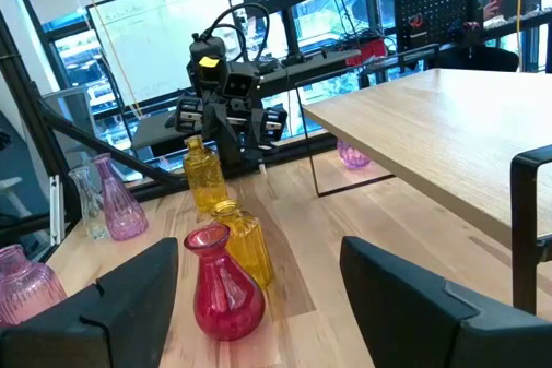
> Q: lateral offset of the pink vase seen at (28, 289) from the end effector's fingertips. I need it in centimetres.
Probably 20.3 cm left.
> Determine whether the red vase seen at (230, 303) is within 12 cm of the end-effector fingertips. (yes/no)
No
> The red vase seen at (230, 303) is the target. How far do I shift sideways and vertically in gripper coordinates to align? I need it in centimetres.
The gripper should go 1.0 cm left and 14.7 cm down.
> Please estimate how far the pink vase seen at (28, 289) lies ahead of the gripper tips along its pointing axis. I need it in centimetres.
Estimated 18.8 cm.
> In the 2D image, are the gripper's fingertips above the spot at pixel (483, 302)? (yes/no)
Yes.
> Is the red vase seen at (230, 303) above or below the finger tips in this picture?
In the picture, the red vase seen at (230, 303) is below the finger tips.
